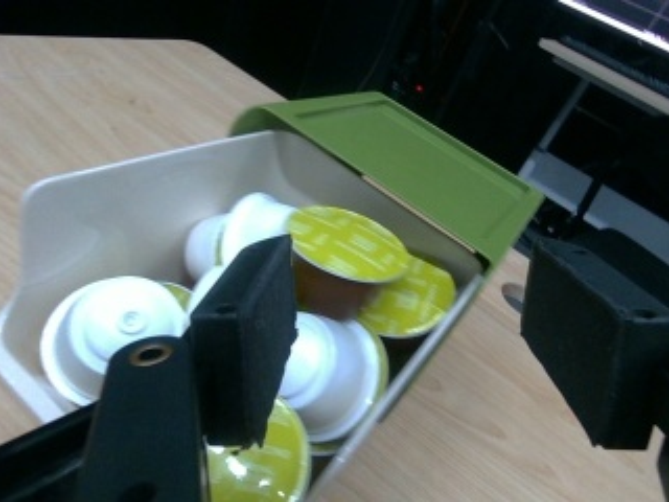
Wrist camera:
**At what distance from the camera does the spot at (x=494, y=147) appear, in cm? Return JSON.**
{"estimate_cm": 173.1}

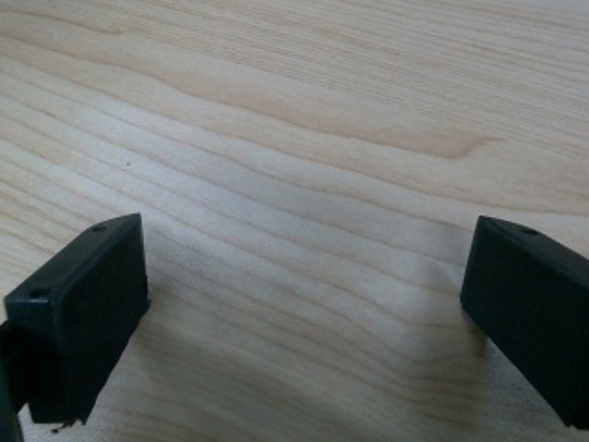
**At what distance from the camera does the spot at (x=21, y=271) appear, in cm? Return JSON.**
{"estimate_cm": 10.0}

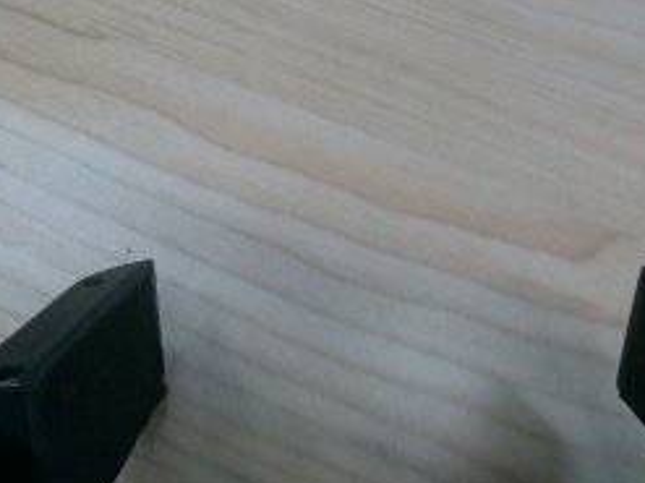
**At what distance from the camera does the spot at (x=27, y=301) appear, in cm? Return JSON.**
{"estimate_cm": 10.5}

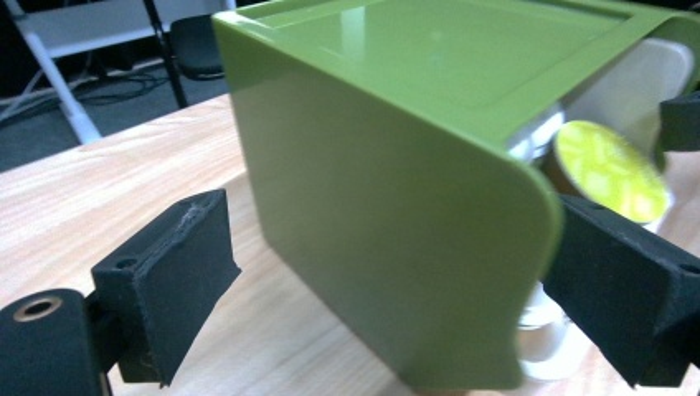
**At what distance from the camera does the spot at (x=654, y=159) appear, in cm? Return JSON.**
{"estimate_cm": 16.0}

